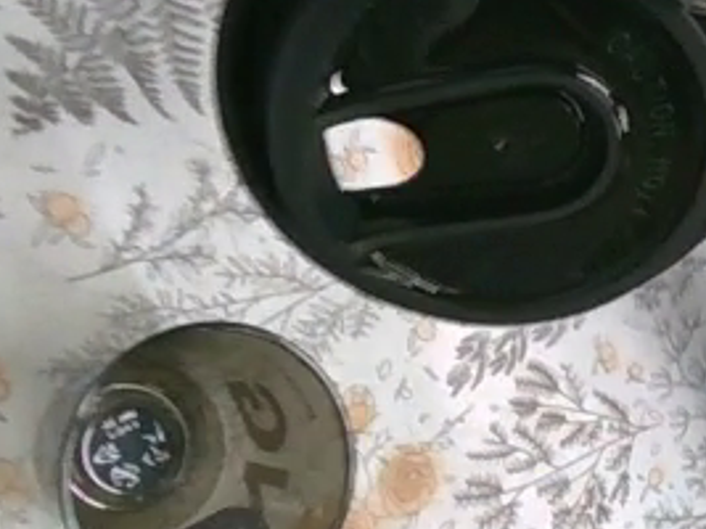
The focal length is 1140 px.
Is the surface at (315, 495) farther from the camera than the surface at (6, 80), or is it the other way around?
The surface at (6, 80) is further away.
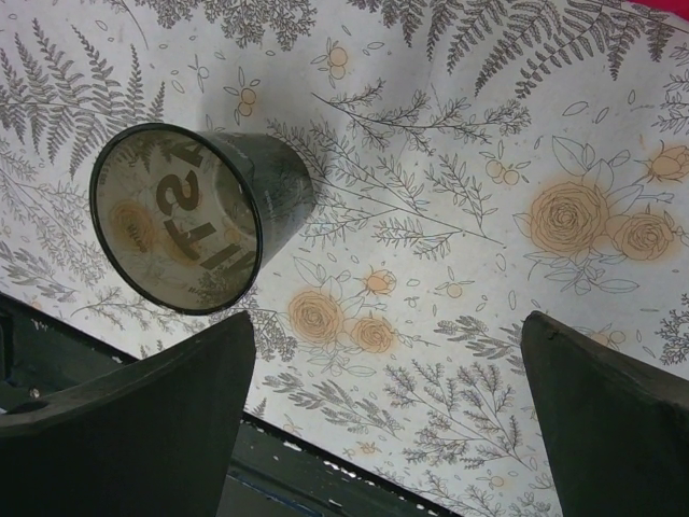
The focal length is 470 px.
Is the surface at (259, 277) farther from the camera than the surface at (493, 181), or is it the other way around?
The surface at (259, 277) is further away.
